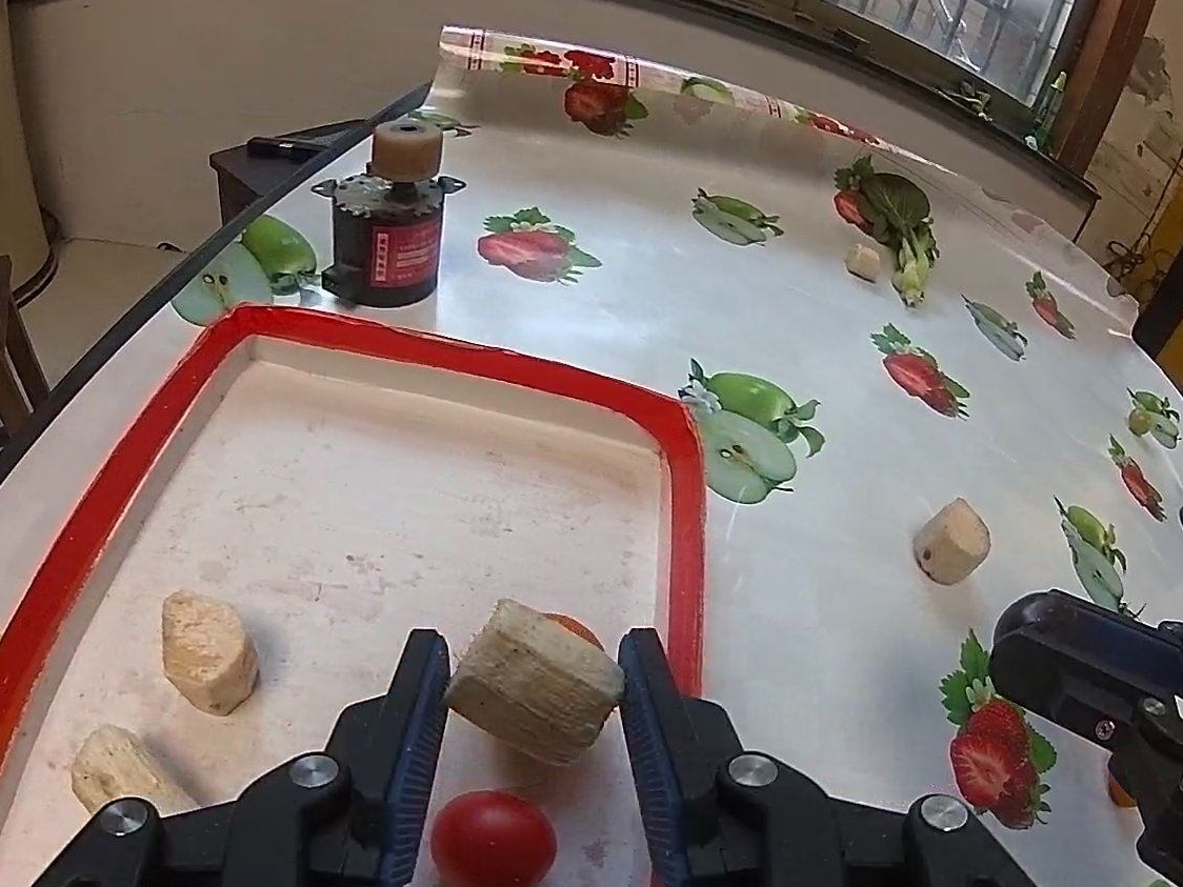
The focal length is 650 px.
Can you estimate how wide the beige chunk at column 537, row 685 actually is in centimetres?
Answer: approximately 2.7cm
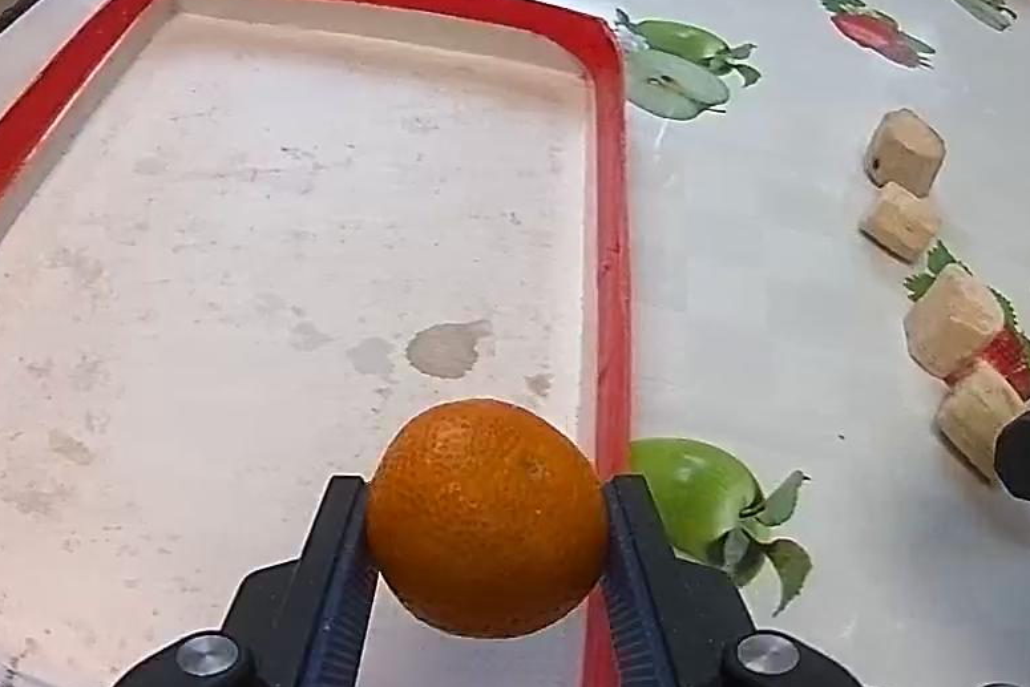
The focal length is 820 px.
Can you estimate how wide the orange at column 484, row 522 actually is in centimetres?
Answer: approximately 3.3cm
